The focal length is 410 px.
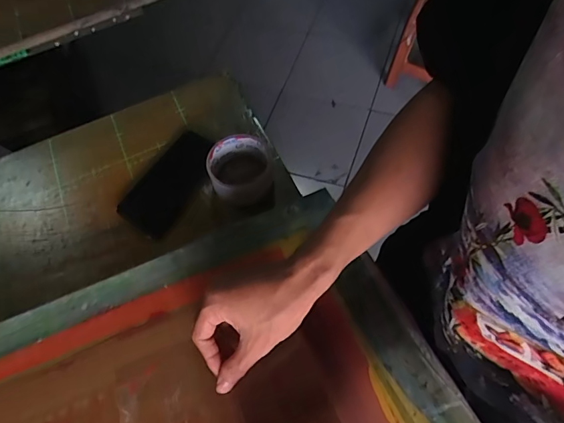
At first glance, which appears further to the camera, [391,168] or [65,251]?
[65,251]

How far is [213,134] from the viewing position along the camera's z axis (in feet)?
2.019

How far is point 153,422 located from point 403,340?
0.859 ft

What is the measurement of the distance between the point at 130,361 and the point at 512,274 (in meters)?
0.352

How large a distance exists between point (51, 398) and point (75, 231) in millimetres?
233

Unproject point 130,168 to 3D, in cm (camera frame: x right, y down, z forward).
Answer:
(-23.0, -6.5, 60.4)

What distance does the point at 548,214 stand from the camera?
253 millimetres

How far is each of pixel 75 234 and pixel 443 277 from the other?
464 millimetres

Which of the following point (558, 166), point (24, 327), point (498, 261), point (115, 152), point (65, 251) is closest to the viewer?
point (558, 166)

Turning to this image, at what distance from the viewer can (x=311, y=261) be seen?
372mm

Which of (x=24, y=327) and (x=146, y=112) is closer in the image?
(x=24, y=327)

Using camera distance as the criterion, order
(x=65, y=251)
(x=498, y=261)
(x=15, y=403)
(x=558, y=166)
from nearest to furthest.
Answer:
(x=558, y=166) < (x=498, y=261) < (x=15, y=403) < (x=65, y=251)

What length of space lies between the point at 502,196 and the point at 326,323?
23.0cm

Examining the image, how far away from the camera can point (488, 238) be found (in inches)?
11.85

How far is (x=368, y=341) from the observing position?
17.47 inches

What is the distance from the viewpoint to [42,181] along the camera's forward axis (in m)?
0.591

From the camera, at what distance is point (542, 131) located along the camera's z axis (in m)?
0.252

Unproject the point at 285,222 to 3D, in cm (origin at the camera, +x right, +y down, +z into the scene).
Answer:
(0.3, 1.4, 50.6)

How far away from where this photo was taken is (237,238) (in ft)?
1.628

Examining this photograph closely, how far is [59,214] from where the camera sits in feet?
1.842

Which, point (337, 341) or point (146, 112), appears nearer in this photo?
point (337, 341)

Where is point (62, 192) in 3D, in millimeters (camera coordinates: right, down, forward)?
(-325, -28, 579)

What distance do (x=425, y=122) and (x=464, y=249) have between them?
139 millimetres
